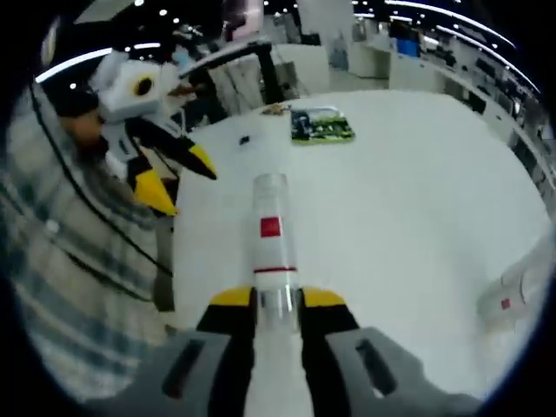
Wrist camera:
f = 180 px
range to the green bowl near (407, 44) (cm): Not in frame
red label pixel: (270, 234)
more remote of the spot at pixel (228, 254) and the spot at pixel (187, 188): spot at pixel (187, 188)
